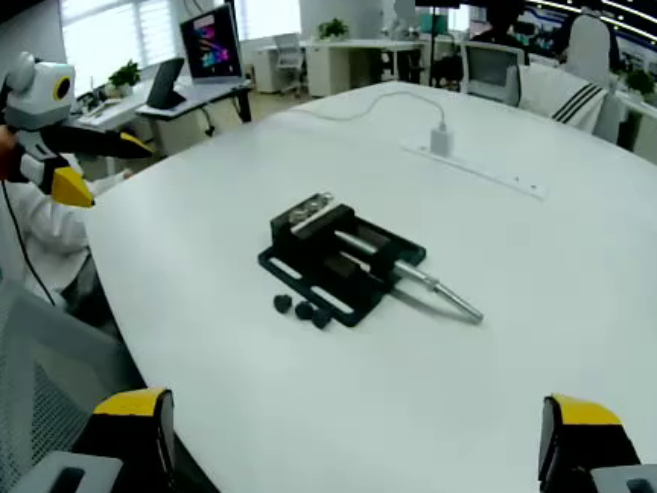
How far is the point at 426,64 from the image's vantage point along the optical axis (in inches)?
132.50

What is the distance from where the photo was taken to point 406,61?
3.240 metres

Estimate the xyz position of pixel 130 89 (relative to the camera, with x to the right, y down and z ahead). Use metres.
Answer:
(-1.899, -1.453, 2.352)

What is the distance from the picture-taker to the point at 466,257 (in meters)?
0.350

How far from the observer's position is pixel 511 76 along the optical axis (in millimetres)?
879

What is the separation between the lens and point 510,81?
0.893 metres

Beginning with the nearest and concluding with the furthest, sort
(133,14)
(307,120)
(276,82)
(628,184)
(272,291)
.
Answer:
(272,291), (628,184), (307,120), (133,14), (276,82)

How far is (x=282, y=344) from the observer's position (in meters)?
0.285

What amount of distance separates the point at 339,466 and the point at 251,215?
35.2cm

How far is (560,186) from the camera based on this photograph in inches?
18.45

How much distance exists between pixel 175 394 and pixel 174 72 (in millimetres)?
811

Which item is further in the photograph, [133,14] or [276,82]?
[276,82]

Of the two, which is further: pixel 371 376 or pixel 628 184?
pixel 628 184

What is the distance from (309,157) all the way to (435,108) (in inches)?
18.35

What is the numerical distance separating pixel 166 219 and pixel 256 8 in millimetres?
4515

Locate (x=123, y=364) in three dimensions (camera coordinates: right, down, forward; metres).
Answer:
(-0.222, 0.126, 0.279)

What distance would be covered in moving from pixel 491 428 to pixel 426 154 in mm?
498

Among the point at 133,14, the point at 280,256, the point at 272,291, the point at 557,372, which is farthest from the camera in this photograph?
the point at 133,14

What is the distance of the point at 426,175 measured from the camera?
510 mm

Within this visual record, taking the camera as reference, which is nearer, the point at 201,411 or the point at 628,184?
the point at 201,411

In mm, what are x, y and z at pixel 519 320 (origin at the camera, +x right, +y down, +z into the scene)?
(187, 74, 273)

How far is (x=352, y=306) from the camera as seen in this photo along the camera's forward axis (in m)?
0.309

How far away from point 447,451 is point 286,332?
0.177 metres
